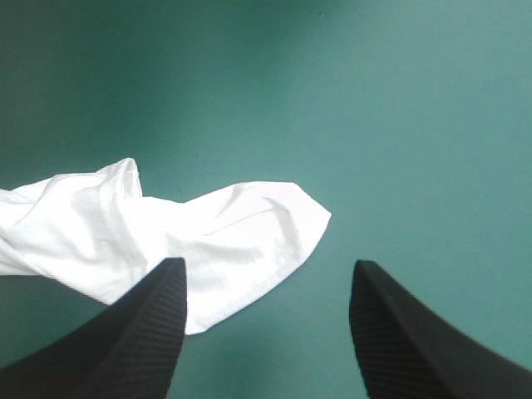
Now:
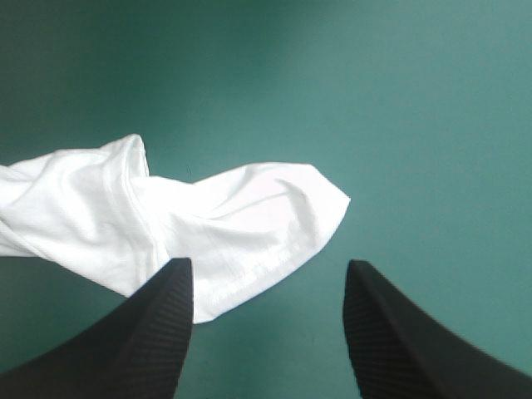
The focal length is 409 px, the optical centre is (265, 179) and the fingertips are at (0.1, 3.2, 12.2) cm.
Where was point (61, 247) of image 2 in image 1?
[61, 264]
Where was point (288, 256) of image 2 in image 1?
[275, 269]
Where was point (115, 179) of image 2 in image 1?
[111, 199]
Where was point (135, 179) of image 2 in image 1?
[130, 200]
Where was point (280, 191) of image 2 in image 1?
[266, 208]
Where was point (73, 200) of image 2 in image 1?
[72, 220]
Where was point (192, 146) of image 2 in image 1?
[182, 168]
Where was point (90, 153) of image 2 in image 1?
[87, 176]
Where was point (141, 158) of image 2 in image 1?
[135, 180]
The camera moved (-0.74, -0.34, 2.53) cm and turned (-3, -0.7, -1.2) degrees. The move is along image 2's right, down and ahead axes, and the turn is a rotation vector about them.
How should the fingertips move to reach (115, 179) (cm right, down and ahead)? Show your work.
In image 1: (111, 199)
Lens distortion: small
Without the rotation = (111, 199) rotated by (3, 0.7, 1.2) degrees = (117, 174)
Parallax in y = 174 − 179 = -5 px, too small to triangulate
Depth by eye ≈ 33.2 cm
Right of the camera = (x − centre x) × depth ÷ focal length = (115 − 265) × 33.2 ÷ 409 = -12.2 cm
Down from the camera = (y − centre y) × depth ÷ focal length = (179 − 179) × 33.2 ÷ 409 = 0.0 cm
From the fingertips = (right, down, depth) − fingertips = (-12.2, 0.0, 33.2) − (0.1, 3.2, 12.2) = (-12.3, -3.2, 21.0) cm
Between the fingers? no
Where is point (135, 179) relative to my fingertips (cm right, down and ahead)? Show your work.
In image 1: (130, 200)
Lens distortion: small
Without the rotation = (130, 200) rotated by (3, 0.7, 1.2) degrees = (135, 176)
Parallax in y = 176 − 179 = -3 px, too small to triangulate
Depth by eye ≈ 33.4 cm
Right of the camera = (x − centre x) × depth ÷ focal length = (135 − 265) × 33.4 ÷ 409 = -10.6 cm
Down from the camera = (y − centre y) × depth ÷ focal length = (179 − 179) × 33.4 ÷ 409 = 0.0 cm
From the fingertips = (right, down, depth) − fingertips = (-10.6, 0.0, 33.4) − (0.1, 3.2, 12.2) = (-10.7, -3.2, 21.2) cm
Between the fingers? no
